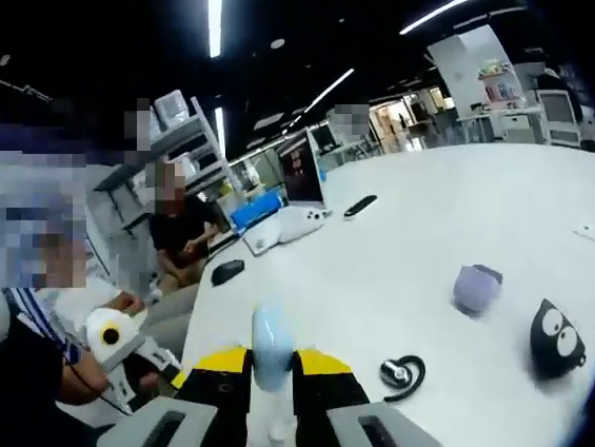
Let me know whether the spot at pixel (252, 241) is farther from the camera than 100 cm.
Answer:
Nope.
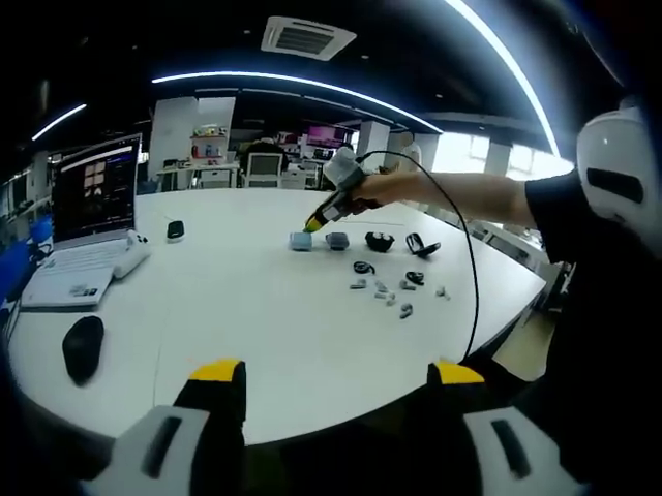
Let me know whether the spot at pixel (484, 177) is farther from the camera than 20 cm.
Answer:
Yep.
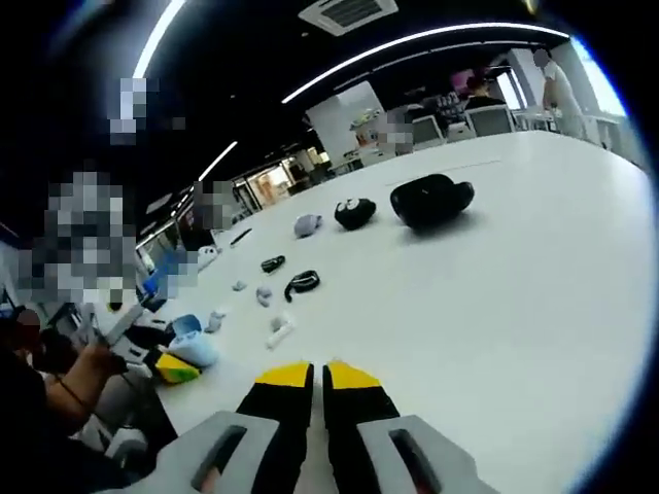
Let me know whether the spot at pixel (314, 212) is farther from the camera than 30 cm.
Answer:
Yep.
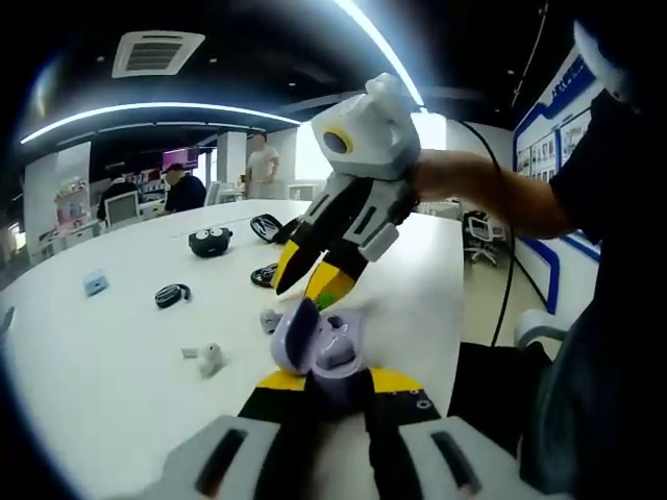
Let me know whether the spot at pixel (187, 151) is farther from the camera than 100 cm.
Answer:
Yep.
